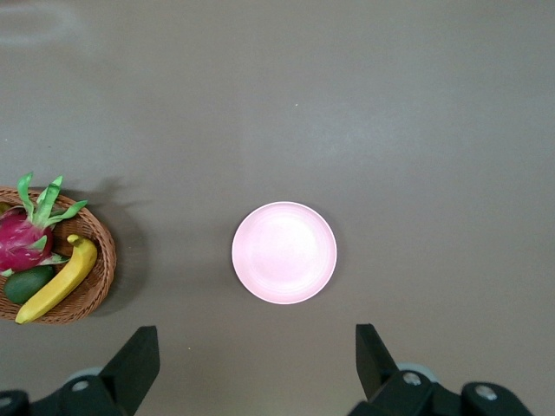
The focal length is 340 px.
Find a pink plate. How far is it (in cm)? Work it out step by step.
Pixel: (283, 253)
Edges: (231, 253), (336, 253)
Size in the image = 336 - 231 = 105 px
Real size ~ 19.8 cm
Depth = focal length * real size / size in the image = 340 * 19.8 / 105 = 64.1 cm
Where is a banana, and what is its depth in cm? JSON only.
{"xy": [58, 281], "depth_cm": 60.4}
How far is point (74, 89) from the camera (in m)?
0.632
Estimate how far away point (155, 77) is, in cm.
62.5
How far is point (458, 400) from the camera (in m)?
0.099
